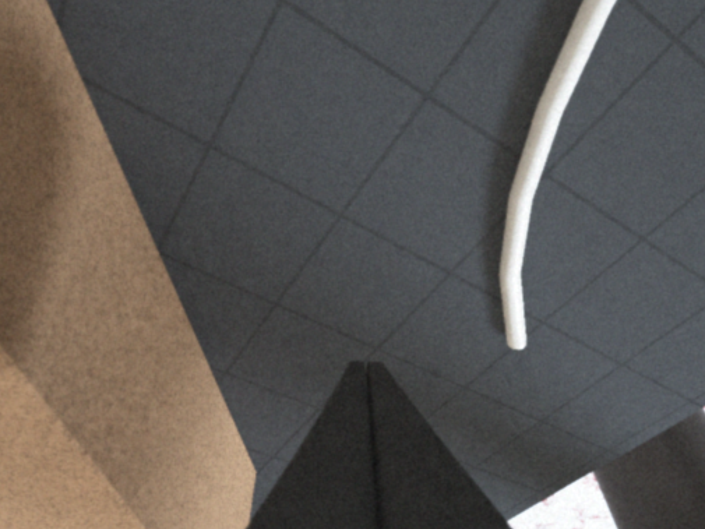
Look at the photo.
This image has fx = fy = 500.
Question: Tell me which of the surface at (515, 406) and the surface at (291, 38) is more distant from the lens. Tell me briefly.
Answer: Looks like the surface at (515, 406).

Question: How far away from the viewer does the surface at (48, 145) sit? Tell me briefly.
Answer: Around 119 mm.

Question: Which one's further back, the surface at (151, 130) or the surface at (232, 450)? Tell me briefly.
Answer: Farther: the surface at (232, 450)

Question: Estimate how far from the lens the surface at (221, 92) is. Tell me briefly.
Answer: 141 mm.

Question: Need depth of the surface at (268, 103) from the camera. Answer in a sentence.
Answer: The camera is 143 mm from the surface at (268, 103).

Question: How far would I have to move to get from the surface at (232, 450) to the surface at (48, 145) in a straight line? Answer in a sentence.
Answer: That's roughly 158 mm.

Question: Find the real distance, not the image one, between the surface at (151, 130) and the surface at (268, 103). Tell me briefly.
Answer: approx 36 mm

